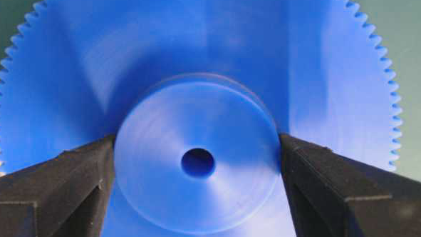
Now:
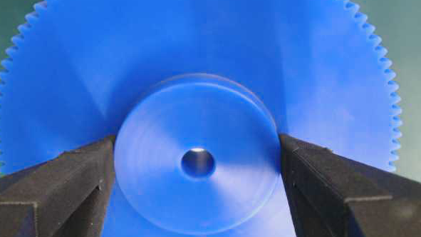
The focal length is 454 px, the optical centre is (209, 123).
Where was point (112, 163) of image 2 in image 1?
moved
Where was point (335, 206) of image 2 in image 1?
on the gripper
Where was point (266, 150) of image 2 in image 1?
moved
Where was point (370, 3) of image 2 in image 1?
out of view
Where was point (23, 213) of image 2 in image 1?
on the gripper
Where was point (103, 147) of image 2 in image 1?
moved
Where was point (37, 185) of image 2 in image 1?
on the gripper
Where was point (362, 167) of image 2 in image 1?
on the gripper
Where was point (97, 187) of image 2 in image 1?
on the gripper
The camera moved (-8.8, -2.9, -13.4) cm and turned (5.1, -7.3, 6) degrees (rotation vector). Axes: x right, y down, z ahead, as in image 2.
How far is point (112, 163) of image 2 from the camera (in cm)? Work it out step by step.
In image 1: it moved, so can't triangulate
Depth: about 15.7 cm
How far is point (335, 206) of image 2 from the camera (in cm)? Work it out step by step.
In image 1: it moves with the camera, so can't triangulate
Depth: about 10.6 cm
